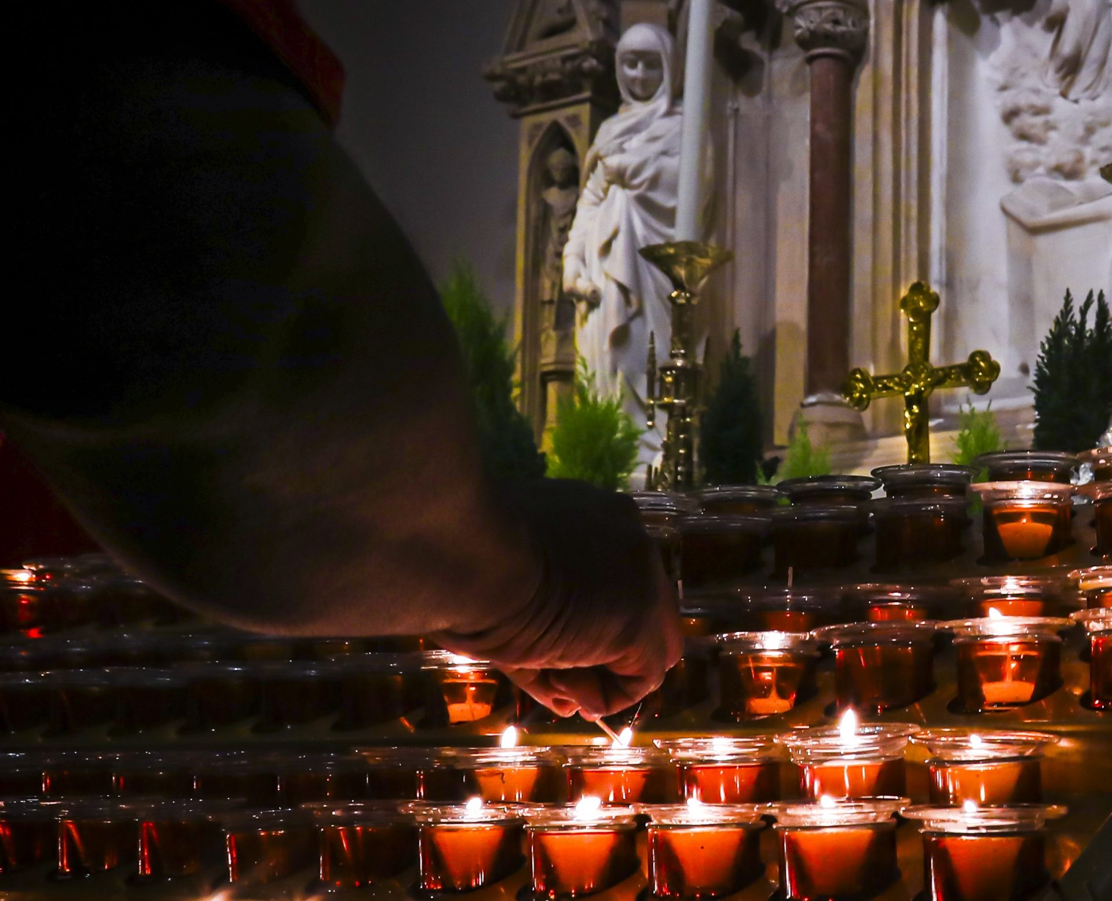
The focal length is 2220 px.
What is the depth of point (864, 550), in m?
2.842
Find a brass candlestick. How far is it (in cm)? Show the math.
Position in the image: (681, 359)
Opposite edges: (672, 489), (685, 241)
Apparent size = √((685 - 672)² + (489 - 241)²) = 248 px
Real size ≈ 41.1 cm
Depth = focal length × real size / apparent size = 2220 × 41.1 / 248 = 367.9 cm
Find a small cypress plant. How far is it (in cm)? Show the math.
Position in the image: (489, 378)
Opposite edges: (456, 263), (520, 478)
Apparent size = √((520 - 456)² + (478 - 263)²) = 224 px
Real size ≈ 43.8 cm
Depth = focal length × real size / apparent size = 2220 × 43.8 / 224 = 434.1 cm
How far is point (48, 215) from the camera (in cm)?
170.3
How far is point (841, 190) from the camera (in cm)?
493.4
